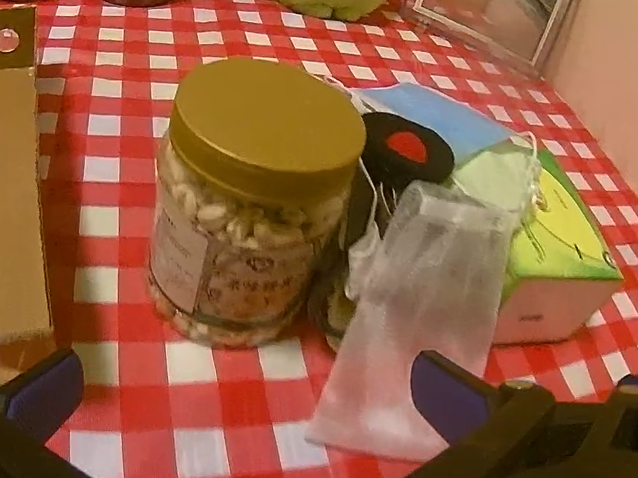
Measured end to end, the nut jar is approximately 16.2 cm.
The nut jar is approximately 9.0 cm in width.
